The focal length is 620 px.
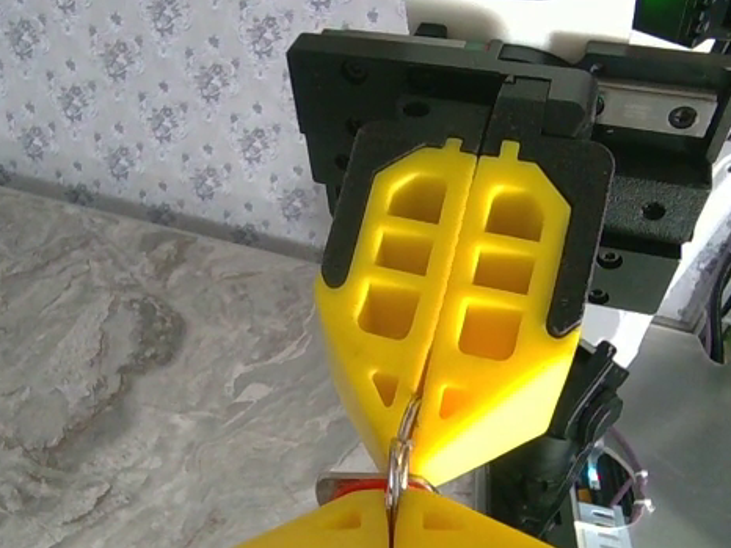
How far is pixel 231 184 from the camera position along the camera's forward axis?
31.49 inches

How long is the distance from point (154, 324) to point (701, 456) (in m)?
0.546

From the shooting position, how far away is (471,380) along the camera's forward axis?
10.7 cm

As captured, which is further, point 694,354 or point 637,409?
point 694,354

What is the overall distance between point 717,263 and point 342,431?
1.694 feet

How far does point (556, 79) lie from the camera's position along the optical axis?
128 millimetres

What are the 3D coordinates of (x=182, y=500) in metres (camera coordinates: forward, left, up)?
(0.442, 0.132, -0.164)

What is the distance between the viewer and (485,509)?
0.485 m

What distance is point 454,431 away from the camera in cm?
10.5

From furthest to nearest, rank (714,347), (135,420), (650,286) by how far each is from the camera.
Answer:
(714,347)
(135,420)
(650,286)

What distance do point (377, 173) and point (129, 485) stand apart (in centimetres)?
40.3

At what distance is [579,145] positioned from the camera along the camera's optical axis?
0.119 meters

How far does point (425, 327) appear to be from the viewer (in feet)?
0.365

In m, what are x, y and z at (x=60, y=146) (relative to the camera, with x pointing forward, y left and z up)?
(0.811, 0.396, 0.165)

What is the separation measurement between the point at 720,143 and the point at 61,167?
0.847 meters

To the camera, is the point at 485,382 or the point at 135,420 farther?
the point at 135,420

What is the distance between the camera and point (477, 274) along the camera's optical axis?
0.384 ft

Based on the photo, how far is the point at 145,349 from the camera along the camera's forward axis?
56.6 centimetres

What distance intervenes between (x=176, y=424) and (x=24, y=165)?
1.719 feet

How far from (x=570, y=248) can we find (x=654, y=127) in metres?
0.049

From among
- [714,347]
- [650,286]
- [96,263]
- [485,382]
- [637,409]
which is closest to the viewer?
[485,382]

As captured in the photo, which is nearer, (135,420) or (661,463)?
(135,420)

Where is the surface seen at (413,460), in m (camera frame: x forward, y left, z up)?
(0.105, -0.008, -0.032)
